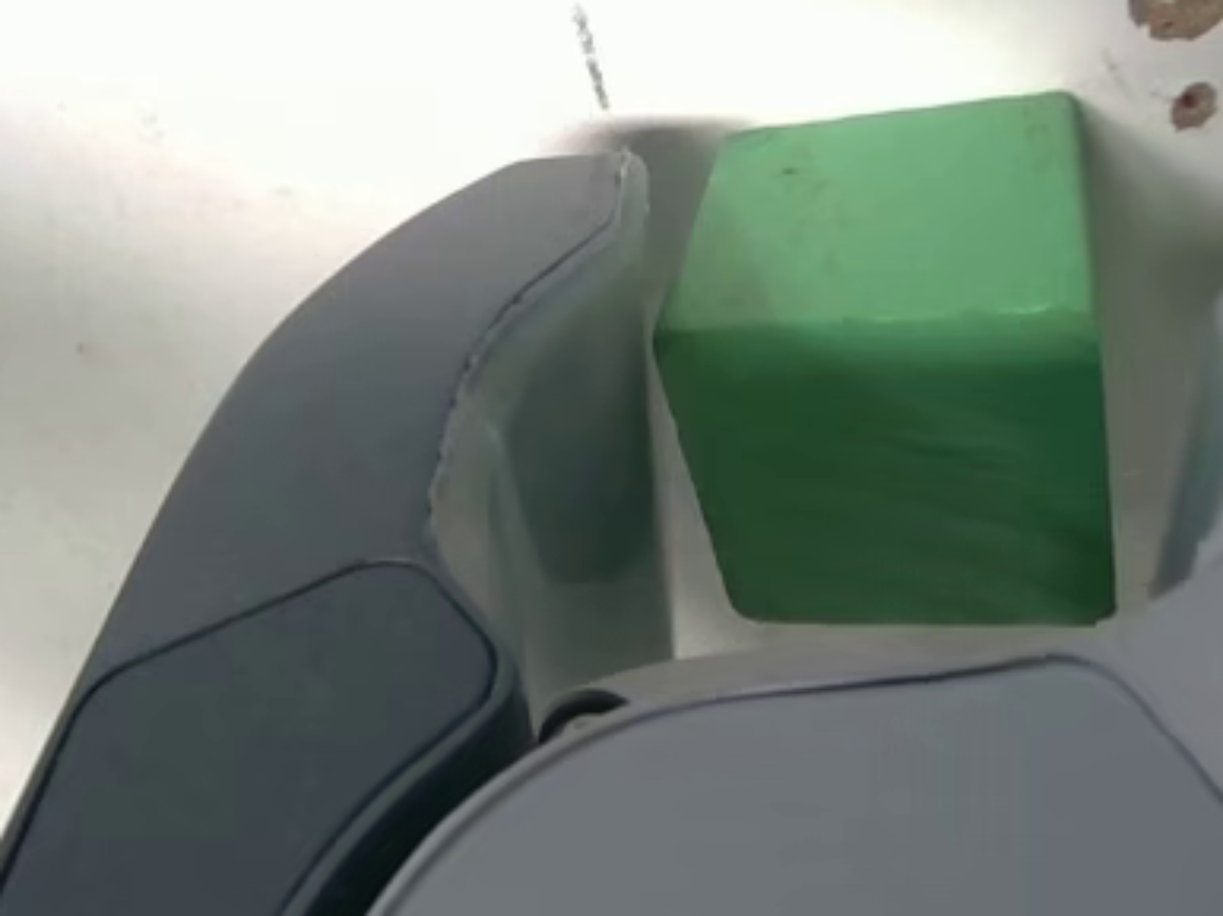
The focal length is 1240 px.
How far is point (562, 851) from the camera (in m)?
0.055
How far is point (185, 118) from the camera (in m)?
0.165
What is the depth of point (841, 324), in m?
0.112
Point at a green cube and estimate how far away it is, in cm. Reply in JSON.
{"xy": [876, 340], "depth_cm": 11.1}
